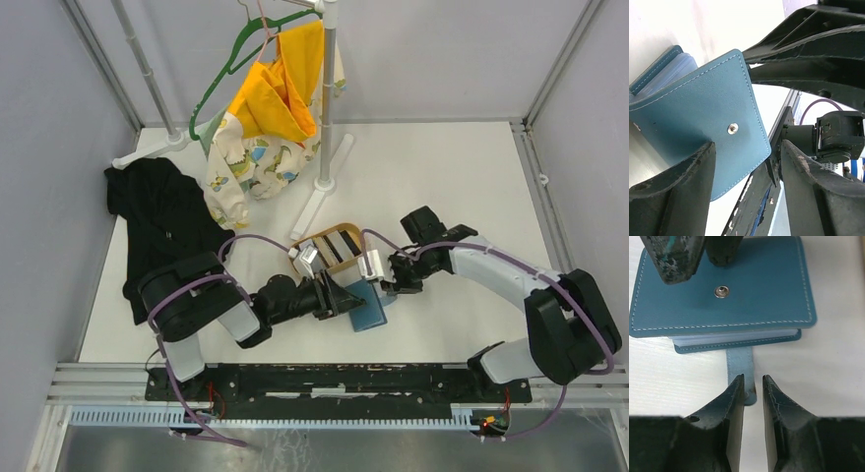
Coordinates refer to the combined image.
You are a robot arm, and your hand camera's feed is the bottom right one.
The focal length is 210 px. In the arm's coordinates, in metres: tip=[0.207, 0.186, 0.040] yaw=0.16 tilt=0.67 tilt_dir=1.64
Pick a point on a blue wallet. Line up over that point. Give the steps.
Blue wallet: at (720, 305)
Going straight down, the gripper lands at: (750, 366)
Gap right in the picture ≈ -0.019 m
Gap up in the picture ≈ 0.051 m
Picture right, in the arm's axes = (cos(yaw), sin(yaw)) = (cos(0.16), sin(0.16)) = (0.987, 0.159)
Picture up, in the arm's axes = (-sin(yaw), cos(yaw)) = (-0.159, 0.987)
Move = gap right * picture right + gap up * picture up = -0.019 * (0.987, 0.159) + 0.051 * (-0.159, 0.987) = (-0.027, 0.047) m
New position = tip + move = (0.207, 0.186) + (-0.027, 0.047) = (0.180, 0.233) m
Distance to move = sqrt((-0.027)^2 + 0.047^2) = 0.054 m
Lined up already (within 0.02 m)? 0.054 >= 0.02, so no
